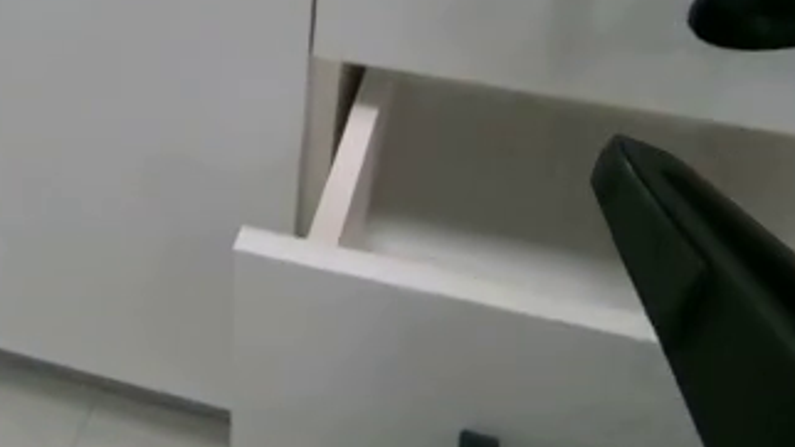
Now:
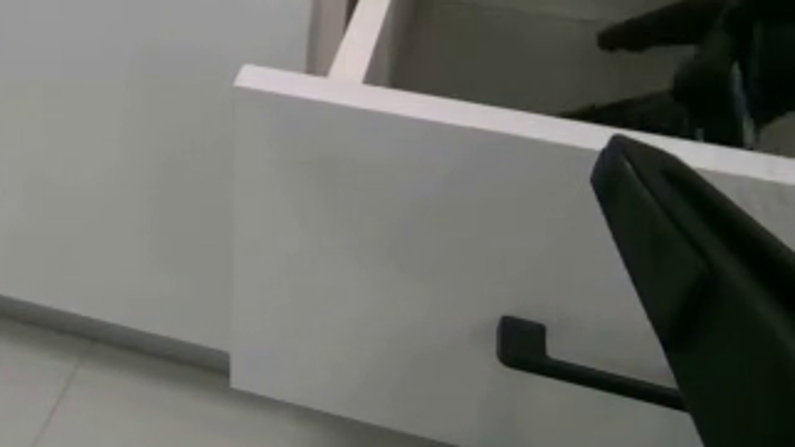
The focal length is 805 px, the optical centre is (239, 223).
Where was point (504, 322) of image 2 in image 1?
[464, 435]
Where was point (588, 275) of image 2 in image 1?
[532, 408]
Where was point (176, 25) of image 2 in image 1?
[182, 139]
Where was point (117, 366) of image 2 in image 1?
[124, 416]
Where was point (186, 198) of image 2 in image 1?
[190, 281]
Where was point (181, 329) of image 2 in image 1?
[184, 390]
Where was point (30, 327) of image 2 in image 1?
[44, 377]
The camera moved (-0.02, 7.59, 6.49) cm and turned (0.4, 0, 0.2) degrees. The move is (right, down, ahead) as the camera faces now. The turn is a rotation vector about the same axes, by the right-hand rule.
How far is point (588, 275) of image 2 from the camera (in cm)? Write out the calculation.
In image 1: (532, 408)
Lens distortion: small
With the camera's turn undone = (532, 408) rotated by (-0.4, 0, -0.2) degrees = (533, 413)
Shift in y = 413 − 275 = 138 px
Pixels from centre = 413 − 223 = 190 px
Depth = (focal length × move down − pixels from centre × move ahead) / shift = (805 × 7.59 − 190 × 6.49) / 138 = (6109.95 − 1233.1) / 138 = 4876.85 / 138 = 35.3 cm
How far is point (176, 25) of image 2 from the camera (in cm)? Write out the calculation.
In image 1: (182, 139)
Lens distortion: small
With the camera's turn undone = (182, 139) rotated by (-0.4, 0, -0.2) degrees = (182, 145)
Shift in y = 145 − 25 = 120 px
Pixels from centre = 145 − 223 = -78 px
Depth = (focal length × move down − pixels from centre × move ahead) / shift = (805 × 7.59 − (-78) × 6.49) / 120 = (6109.95 − (-506.22)) / 120 = 6616.17 / 120 = 55.1 cm
